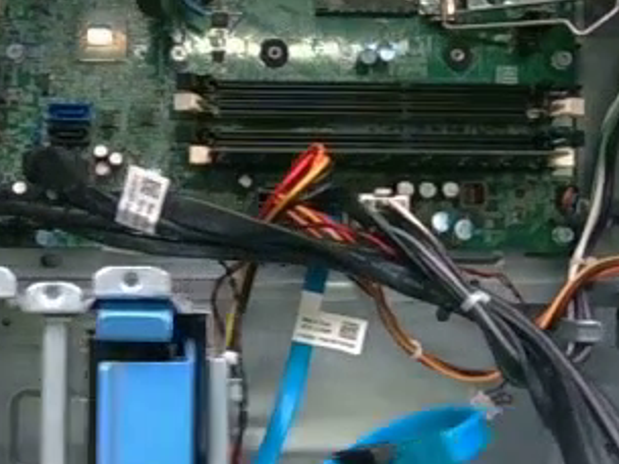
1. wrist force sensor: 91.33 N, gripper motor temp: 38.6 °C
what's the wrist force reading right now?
The wrist force sensor reads 91.33 N.
2. From this vantage point, how far off is the green motherboard at x=389, y=7? [meters] A rough figure will do. Just the number.
0.34
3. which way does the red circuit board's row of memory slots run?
The circuit board is green, not red, and its memory slots run horizontally across the photo.
4. If you measured from the camera, how much farther would the spot at pixel x=121, y=176 be than the spot at pixel x=117, y=290? [meters] A rough figure will do. Just the number.
0.14
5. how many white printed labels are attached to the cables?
two labels
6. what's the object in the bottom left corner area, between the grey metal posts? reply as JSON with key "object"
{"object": "blue plastic latch or bracket"}
